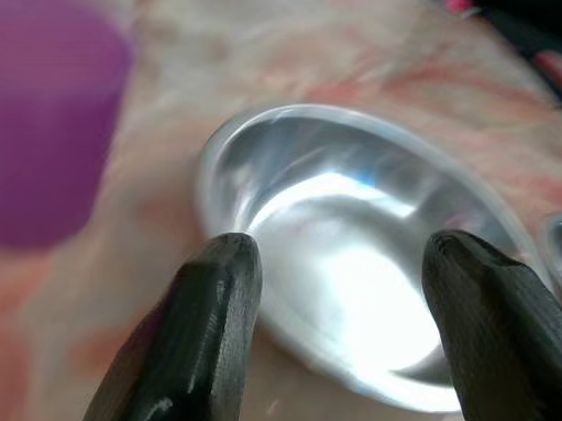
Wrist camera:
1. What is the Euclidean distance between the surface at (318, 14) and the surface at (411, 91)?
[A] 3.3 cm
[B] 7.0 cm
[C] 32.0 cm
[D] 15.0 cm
D
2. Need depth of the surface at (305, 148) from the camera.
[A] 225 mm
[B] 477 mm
A
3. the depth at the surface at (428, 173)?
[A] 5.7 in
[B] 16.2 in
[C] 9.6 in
C
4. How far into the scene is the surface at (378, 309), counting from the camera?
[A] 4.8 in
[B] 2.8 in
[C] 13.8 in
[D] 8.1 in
D
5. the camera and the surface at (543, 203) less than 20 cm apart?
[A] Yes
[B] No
B
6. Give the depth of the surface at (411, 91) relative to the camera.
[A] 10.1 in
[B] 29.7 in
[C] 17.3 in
C
